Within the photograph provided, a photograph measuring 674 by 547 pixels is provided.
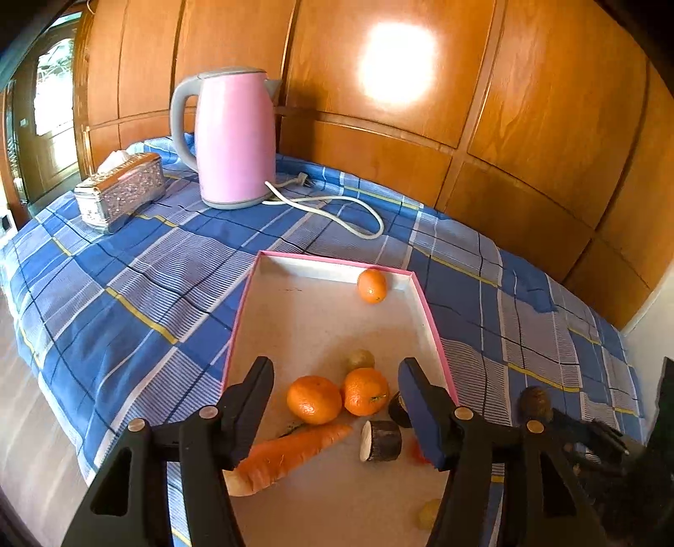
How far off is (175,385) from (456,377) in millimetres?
277

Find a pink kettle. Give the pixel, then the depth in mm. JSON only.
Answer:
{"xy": [234, 137], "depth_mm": 320}

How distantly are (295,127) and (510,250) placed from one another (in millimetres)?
541

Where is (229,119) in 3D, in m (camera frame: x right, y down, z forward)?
(-0.157, -0.258, 0.298)

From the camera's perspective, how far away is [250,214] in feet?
1.28

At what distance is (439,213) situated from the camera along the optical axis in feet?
1.61

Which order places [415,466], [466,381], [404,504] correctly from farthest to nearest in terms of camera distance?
1. [466,381]
2. [415,466]
3. [404,504]

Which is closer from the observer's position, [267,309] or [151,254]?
[267,309]

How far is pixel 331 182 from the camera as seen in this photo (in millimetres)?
509

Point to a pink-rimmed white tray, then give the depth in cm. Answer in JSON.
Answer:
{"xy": [337, 265], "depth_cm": 29.3}

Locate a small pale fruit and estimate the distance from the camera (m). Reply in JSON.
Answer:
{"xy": [360, 359], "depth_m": 0.213}

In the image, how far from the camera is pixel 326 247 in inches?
14.27

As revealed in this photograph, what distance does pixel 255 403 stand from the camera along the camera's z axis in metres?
0.09

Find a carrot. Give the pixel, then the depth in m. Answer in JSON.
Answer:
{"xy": [291, 457], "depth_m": 0.141}

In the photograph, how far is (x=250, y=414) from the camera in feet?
0.27

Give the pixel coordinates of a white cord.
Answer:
(330, 214)

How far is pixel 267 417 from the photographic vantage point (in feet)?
0.60

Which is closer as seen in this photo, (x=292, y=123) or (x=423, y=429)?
(x=423, y=429)

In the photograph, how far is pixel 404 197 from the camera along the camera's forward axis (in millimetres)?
490

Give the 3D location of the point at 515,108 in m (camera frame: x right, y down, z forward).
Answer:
(0.332, -0.338, 0.293)

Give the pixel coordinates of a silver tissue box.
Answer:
(120,192)

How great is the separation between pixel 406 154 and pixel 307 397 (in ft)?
1.54

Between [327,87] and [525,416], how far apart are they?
2.045ft
